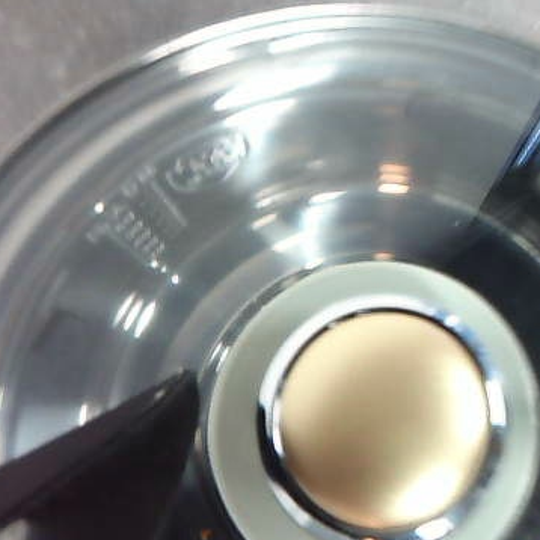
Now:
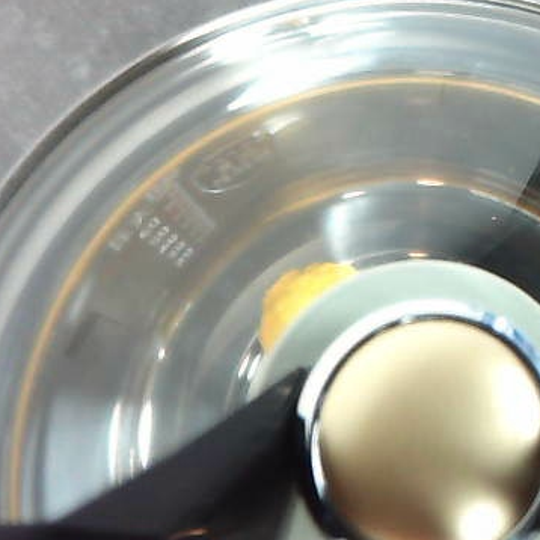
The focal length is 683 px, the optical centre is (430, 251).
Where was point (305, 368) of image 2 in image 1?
moved
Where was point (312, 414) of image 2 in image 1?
moved
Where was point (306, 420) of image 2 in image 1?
moved
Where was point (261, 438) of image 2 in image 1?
on the gripper
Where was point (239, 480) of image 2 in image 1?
on the gripper
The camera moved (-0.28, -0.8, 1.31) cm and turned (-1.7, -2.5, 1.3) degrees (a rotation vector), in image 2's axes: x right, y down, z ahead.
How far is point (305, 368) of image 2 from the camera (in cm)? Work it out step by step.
Match in image 1: it moved, so can't triangulate
Estimated depth: about 12.3 cm
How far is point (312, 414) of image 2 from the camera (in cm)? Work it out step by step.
Match in image 1: it moved, so can't triangulate
Estimated depth: about 11.1 cm
